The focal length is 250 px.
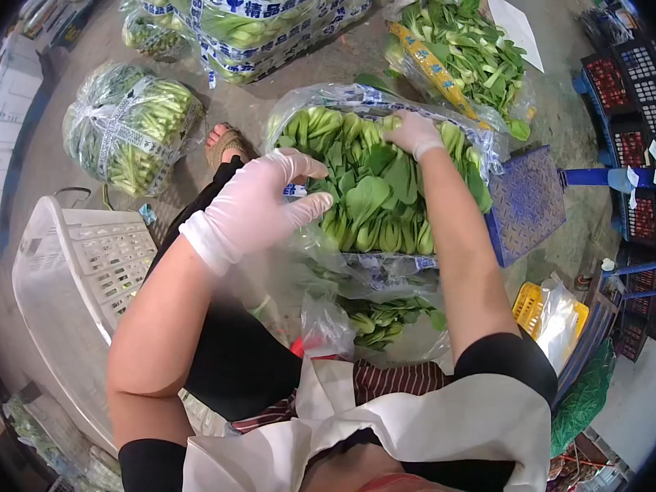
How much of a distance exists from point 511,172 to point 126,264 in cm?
106.9

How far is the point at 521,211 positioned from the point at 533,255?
0.869 feet

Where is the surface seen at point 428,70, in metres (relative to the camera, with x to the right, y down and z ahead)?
(0.264, -0.458, 0.502)

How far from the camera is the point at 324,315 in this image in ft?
0.873

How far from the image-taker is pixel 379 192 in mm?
494

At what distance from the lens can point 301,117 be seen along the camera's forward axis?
0.452 metres

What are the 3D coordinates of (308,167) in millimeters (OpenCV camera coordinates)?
(-20, -80, 250)

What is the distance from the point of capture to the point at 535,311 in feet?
2.122

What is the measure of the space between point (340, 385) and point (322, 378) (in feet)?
0.098

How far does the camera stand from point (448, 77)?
1.628 ft

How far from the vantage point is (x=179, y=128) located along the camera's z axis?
51.1 centimetres

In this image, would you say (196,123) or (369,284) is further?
(196,123)

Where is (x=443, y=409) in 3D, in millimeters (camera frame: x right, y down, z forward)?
(114, 162, 191)

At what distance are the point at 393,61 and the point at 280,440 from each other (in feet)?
2.622

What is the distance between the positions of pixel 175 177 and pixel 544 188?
46.12 inches

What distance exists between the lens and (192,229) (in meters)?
0.190

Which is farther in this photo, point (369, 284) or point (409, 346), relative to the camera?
point (409, 346)

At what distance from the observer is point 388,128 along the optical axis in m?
0.470

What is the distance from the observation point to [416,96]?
0.605m

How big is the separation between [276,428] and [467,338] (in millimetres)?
221
